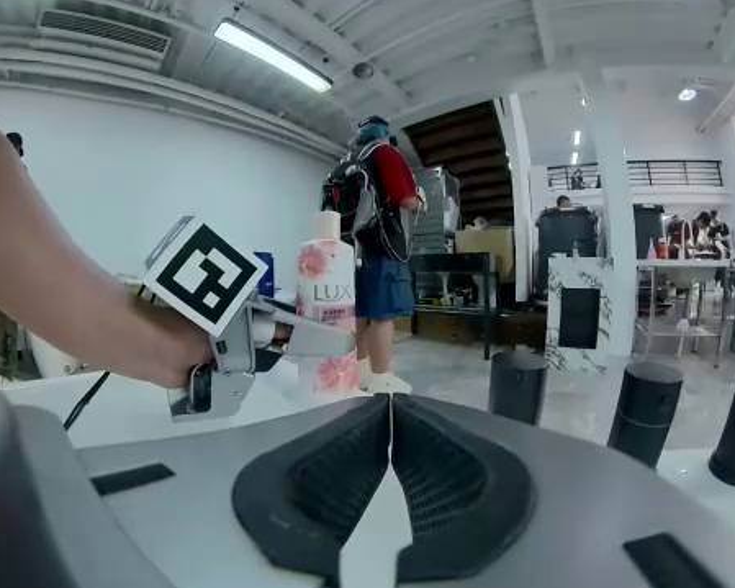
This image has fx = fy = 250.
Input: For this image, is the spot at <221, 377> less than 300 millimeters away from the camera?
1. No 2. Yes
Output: 2
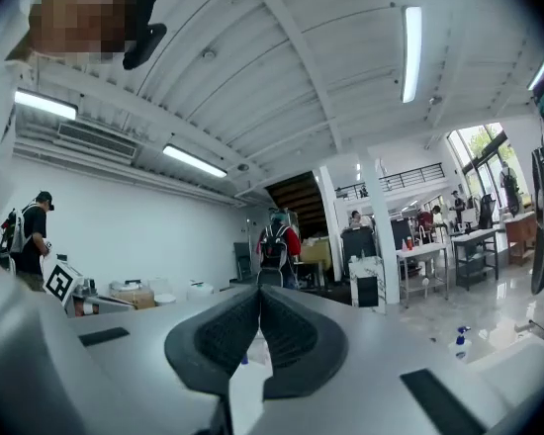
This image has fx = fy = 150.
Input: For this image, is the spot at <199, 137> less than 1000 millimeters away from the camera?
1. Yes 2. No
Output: 2
